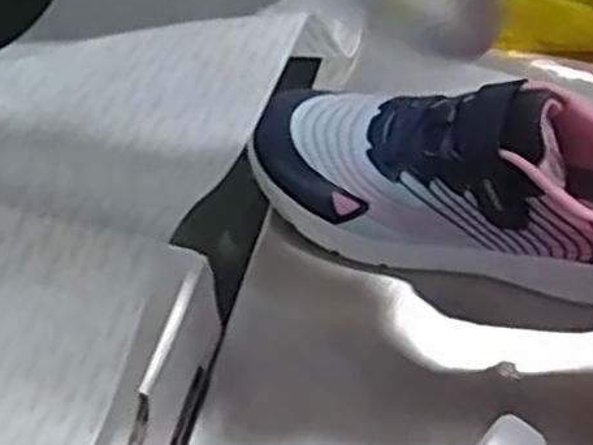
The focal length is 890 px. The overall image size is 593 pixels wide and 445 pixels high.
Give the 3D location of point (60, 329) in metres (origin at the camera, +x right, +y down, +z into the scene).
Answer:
(-0.118, 0.054, 0.468)

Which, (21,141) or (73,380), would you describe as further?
(21,141)

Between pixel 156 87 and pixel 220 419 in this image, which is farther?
pixel 156 87

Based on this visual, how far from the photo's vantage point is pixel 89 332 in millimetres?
467

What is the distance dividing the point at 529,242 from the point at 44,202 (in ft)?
0.86

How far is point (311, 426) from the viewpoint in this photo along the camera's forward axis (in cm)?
49.9

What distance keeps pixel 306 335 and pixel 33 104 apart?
0.690 ft

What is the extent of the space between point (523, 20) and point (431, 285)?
23.4 cm

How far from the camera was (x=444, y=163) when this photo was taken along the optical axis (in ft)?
1.62

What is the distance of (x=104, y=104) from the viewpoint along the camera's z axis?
55.0cm

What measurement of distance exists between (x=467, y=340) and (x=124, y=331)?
0.21m

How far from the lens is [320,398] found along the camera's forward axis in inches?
20.08

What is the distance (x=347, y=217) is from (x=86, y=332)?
0.16 meters

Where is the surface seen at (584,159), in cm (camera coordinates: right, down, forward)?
(17.8, -3.9, 53.2)

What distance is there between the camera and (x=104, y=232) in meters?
0.47

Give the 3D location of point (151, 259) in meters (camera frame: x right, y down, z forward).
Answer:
(-0.073, 0.019, 0.465)

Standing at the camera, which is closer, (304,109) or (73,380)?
(73,380)

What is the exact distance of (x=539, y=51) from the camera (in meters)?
0.65

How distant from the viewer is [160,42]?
581 millimetres

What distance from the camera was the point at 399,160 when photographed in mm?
510

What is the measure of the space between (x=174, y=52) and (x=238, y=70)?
0.04 metres
